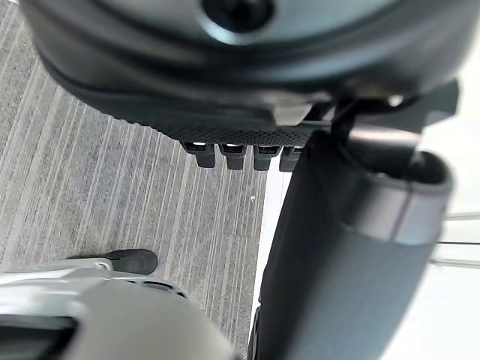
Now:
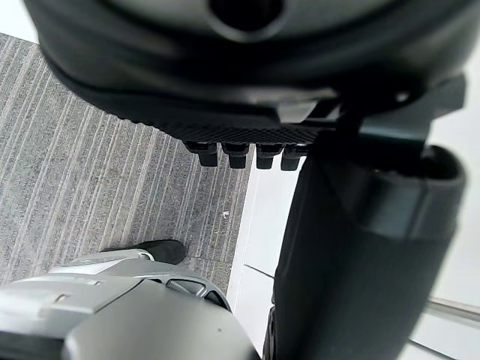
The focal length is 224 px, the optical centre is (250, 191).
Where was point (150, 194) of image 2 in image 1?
[194, 181]
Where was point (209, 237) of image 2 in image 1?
[242, 217]
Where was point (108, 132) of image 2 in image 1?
hidden
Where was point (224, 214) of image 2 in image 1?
[251, 198]
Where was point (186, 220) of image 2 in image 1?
[224, 203]
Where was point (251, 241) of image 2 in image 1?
hidden
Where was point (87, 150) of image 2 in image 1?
[138, 140]
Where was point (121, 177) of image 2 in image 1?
[170, 166]
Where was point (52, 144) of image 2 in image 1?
[106, 133]
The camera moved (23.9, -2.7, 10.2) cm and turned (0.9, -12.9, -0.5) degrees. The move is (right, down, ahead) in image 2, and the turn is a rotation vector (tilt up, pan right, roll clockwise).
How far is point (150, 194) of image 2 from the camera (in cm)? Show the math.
Match in image 1: (194, 181)
Lens distortion: small
Corrected for the turn = (194, 181) rotated by (-0.9, 12.9, 0.5) degrees = (246, 185)
Shift in x = 246 − 150 = 96 px
Pixels from centre = 246 − 250 = -4 px
Depth = (focal length × move right − pixels from centre × move ahead) ÷ shift = (224 × 23.9 − (-4) × 10.2) ÷ 96 = (5353.6 − (-40.8)) ÷ 96 = 5394.4 ÷ 96 = 56.2 cm
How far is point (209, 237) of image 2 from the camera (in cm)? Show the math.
Match in image 1: (242, 217)
Lens distortion: small
Corrected for the turn = (242, 217) rotated by (-0.9, 12.9, 0.5) degrees = (293, 221)
Shift in x = 293 − 209 = 84 px
Pixels from centre = 293 − 250 = 43 px
Depth = (focal length × move right − pixels from centre × move ahead) ÷ shift = (224 × 23.9 − 43 × 10.2) ÷ 84 = (5353.6 − 438.6) ÷ 84 = 4915 ÷ 84 = 58.5 cm
